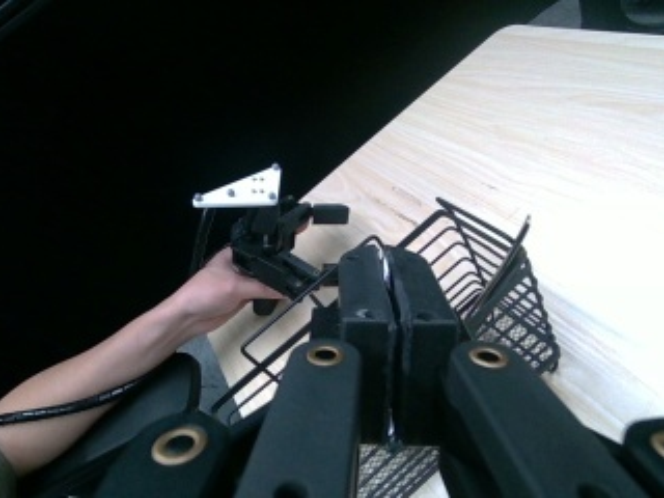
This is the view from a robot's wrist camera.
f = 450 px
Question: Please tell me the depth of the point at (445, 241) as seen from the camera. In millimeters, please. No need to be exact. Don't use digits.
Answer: four hundred forty-nine millimetres

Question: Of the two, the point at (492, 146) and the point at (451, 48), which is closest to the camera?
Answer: the point at (492, 146)

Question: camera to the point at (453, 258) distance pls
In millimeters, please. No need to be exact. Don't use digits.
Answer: four hundred thirty millimetres

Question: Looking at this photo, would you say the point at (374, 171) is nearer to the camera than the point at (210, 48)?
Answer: yes

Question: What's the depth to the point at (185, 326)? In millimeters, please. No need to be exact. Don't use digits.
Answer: four hundred forty-six millimetres

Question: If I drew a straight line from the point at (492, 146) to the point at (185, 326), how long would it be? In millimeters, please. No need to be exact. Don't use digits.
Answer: three hundred seventy-nine millimetres

